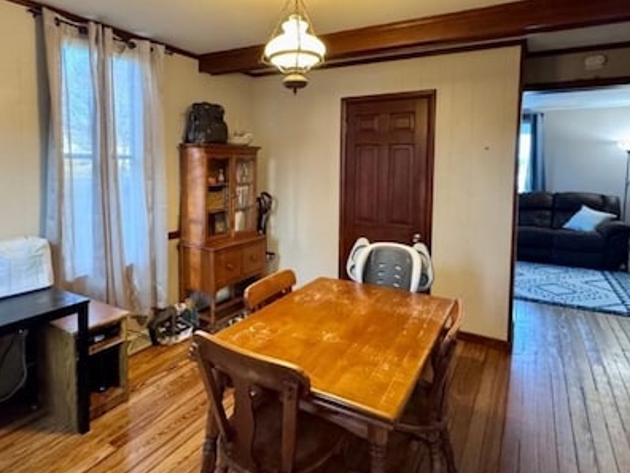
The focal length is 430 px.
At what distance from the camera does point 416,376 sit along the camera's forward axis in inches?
63.7

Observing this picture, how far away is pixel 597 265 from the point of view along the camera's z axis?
6352 millimetres

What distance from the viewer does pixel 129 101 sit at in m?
3.03

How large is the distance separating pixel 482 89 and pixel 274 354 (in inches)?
110

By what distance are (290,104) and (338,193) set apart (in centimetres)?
104

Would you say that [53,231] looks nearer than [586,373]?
Yes

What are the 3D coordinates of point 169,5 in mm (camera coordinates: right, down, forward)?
(-920, -1453, 2452)

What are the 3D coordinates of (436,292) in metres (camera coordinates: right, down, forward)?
(1.03, 0.45, 3.87)

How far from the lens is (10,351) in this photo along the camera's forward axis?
253 centimetres

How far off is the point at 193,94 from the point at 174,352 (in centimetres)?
222

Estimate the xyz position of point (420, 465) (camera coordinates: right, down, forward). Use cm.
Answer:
(50, 111, 229)

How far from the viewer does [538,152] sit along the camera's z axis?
757 centimetres

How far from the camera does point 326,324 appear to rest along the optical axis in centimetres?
206

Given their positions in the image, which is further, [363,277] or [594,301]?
[594,301]

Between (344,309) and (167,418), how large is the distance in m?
1.24

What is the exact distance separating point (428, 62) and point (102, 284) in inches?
123

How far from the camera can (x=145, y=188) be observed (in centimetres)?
319

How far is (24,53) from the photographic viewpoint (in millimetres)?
2357

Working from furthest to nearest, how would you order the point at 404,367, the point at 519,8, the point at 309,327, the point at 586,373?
the point at 586,373 → the point at 519,8 → the point at 309,327 → the point at 404,367

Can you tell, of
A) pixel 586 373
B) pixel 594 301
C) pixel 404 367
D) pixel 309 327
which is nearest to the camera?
pixel 404 367

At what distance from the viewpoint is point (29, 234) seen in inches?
100

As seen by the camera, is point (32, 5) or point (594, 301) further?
point (594, 301)

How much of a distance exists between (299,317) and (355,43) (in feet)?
6.81
